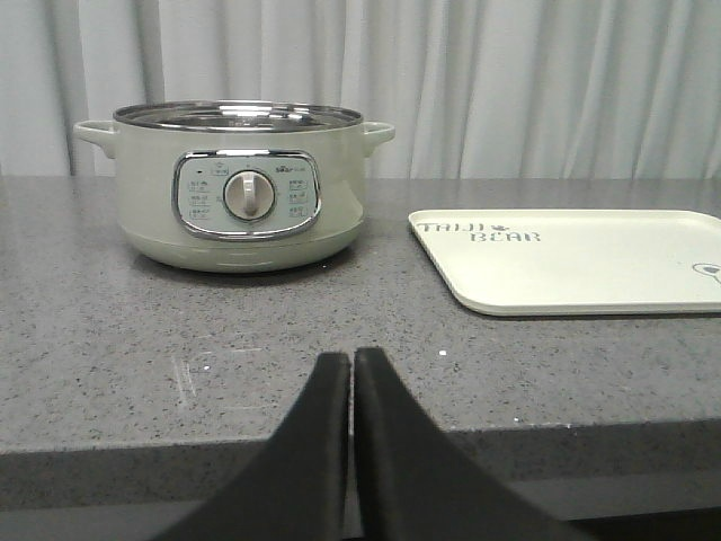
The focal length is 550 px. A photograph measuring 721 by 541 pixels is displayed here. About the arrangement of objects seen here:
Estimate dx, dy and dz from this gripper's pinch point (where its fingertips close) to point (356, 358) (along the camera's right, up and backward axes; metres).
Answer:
(0.002, 0.005, -0.006)

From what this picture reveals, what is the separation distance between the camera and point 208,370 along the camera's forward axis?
0.361 m

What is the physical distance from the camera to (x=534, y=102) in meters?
0.917

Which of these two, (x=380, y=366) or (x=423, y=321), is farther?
(x=423, y=321)

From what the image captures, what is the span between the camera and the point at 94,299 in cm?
45.5

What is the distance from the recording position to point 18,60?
31.83 inches

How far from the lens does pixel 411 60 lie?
0.871m

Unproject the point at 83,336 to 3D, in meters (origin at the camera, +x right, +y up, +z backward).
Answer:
(-0.187, -0.064, -0.398)

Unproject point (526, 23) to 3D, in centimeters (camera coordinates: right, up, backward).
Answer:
(27.2, 34.0, -85.3)

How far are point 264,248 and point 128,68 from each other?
0.512 metres

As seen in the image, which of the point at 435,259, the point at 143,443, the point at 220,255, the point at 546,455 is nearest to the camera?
the point at 143,443

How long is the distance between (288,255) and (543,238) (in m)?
0.303

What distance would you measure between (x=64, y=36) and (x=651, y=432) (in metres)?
0.874

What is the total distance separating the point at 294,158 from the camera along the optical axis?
1.493 feet

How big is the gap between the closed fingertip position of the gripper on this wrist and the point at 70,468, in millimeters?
243

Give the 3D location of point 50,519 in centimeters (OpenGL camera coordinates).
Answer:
(-16.2, -14.8, -30.5)

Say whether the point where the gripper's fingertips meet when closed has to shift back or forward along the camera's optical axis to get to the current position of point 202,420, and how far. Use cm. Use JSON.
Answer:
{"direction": "forward", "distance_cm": 19.4}

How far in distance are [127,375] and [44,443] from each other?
0.216 feet

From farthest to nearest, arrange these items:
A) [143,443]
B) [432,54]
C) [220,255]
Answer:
1. [432,54]
2. [220,255]
3. [143,443]

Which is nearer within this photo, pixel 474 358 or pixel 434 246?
pixel 474 358

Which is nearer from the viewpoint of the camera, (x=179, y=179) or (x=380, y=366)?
(x=380, y=366)

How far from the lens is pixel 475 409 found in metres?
0.331

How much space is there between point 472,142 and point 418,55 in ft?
0.543

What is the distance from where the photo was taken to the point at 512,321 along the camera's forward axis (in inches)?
17.20

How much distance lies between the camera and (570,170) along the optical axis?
953mm

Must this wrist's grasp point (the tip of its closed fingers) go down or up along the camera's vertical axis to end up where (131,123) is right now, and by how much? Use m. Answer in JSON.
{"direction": "up", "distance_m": 0.132}

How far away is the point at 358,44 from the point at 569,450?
2.200 ft
